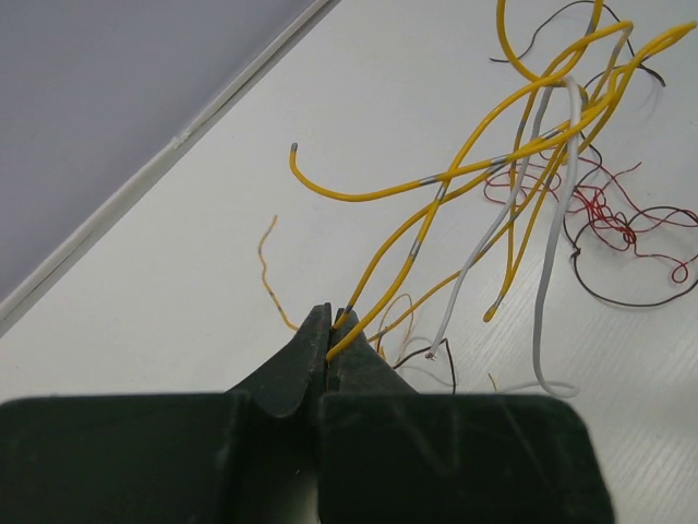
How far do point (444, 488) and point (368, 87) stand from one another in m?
0.535

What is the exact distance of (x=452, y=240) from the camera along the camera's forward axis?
40.5 centimetres

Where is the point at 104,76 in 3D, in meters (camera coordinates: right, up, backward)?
(-0.270, 0.208, -0.459)

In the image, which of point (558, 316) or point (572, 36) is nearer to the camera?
point (558, 316)

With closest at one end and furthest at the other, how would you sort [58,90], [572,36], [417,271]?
[417,271], [58,90], [572,36]

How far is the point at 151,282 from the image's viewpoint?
1.518 feet

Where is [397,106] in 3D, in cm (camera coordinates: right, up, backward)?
(5.2, 18.5, -48.9)

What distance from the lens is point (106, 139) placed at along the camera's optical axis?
0.496 m

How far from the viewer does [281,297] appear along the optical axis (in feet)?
1.377

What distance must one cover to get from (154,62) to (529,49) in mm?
431

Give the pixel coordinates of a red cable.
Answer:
(611, 213)

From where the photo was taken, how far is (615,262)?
363 millimetres

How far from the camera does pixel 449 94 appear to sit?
1.573ft

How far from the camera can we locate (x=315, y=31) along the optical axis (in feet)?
1.892

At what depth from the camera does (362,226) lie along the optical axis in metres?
0.433

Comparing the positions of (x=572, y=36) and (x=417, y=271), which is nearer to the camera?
(x=417, y=271)

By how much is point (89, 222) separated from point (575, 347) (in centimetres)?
55.0

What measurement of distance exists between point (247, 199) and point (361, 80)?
8.00 inches
